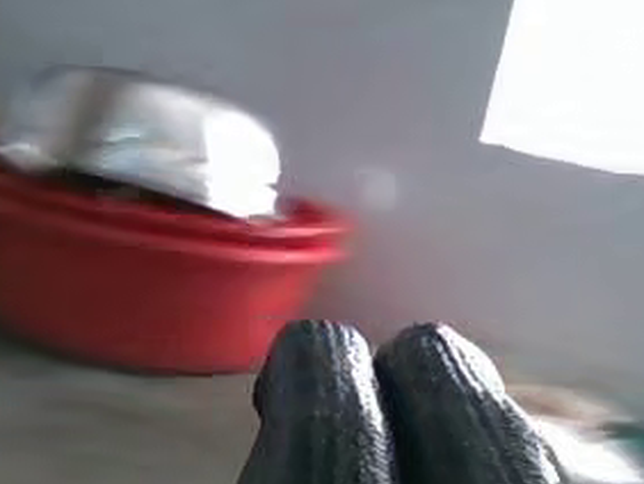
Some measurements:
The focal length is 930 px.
whats closer to the camera point (236, 355) or point (567, 396)
point (236, 355)
Along the viewing direction, how far away is point (151, 101) (centimeters)? Leave out the unit.
56.8
From this vantage point, how far off is point (512, 165) (centimeters)? Leave out the unit.
74.6
Which one is deeper in the image, point (469, 384) or point (113, 10)?
point (113, 10)
Is the camera more than 70 cm away from point (83, 199)?
nope
dist point (151, 101) to point (567, 396) (centimeters)? Leave out the unit.
36.3
